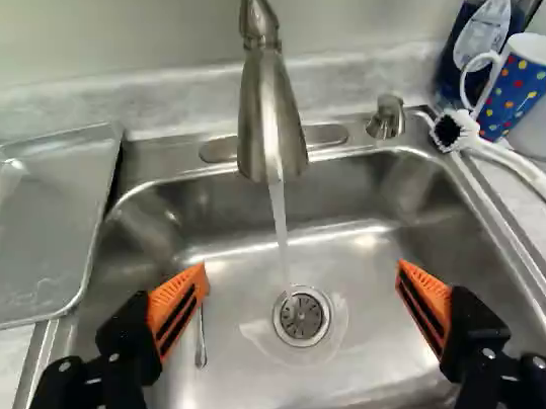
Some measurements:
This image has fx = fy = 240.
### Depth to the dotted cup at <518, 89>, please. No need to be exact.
Approximately 302 mm

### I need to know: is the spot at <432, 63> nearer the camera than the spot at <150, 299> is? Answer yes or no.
No

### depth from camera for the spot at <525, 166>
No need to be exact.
Approximately 323 mm

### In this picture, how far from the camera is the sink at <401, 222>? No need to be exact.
Approximately 488 mm

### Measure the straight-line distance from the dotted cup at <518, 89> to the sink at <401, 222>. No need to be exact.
Approximately 282 mm

